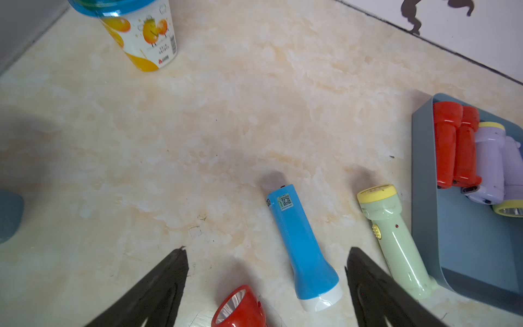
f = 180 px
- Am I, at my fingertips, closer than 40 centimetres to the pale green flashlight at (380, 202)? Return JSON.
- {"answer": true}
